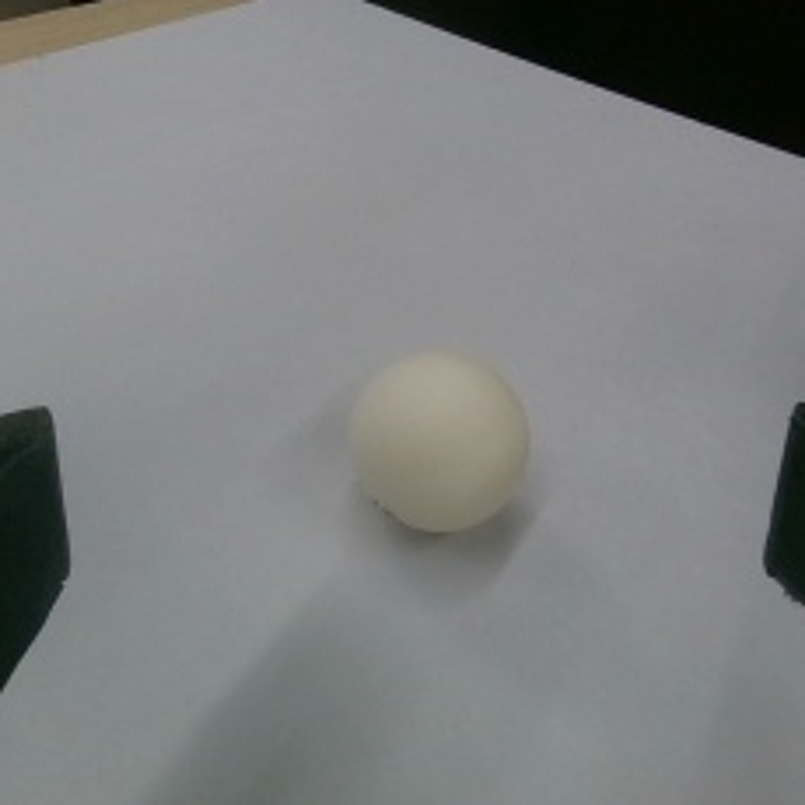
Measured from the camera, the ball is 154 mm away.
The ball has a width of 39 mm.
